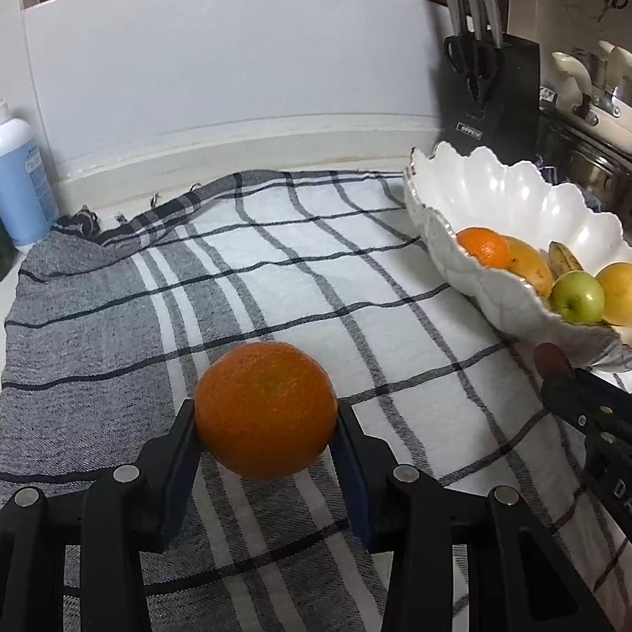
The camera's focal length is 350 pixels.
- Versus the orange located at x=264, y=406, is the white bowl located at x=453, y=191 closer or farther in camera depth? Answer in JSON.
- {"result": "farther"}
- Horizontally in the photo, is the path from the orange located at x=264, y=406 to the white bowl located at x=453, y=191 to the right or to the left? Answer in JSON.
- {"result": "right"}
- Assess: is the orange located at x=264, y=406 too wide for a finger spread of 9.2 centimeters? Answer in JSON.
- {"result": false}
- which direction in depth does the checked cloth located at x=318, y=263 travel to get to the orange located at x=264, y=406: farther from the camera or closer to it? Answer in JSON.
- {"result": "closer"}
- The white bowl located at x=453, y=191: which way does the checked cloth located at x=318, y=263 have to move to get there, right or left? Answer in JSON.
- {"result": "right"}
- To get the checked cloth located at x=318, y=263 to the orange located at x=264, y=406, which way does it have to go in the frame: down or up? Answer in JSON.
- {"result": "down"}
- With respect to the picture, does the white bowl located at x=453, y=191 head down or up to reach the orange located at x=264, y=406? Answer in JSON.
- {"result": "down"}
